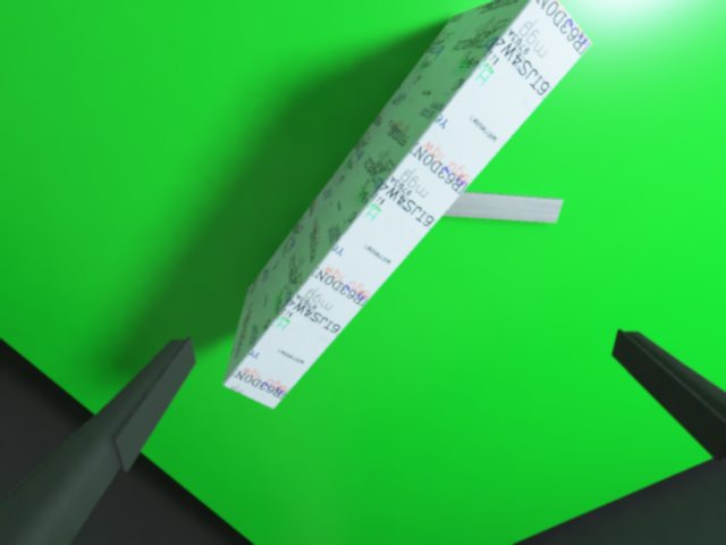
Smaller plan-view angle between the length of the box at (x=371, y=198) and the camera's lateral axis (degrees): 51
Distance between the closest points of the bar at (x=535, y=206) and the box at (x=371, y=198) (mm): 26
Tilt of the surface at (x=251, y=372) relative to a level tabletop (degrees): 0
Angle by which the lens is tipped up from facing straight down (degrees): 27
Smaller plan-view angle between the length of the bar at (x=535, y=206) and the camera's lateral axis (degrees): 6
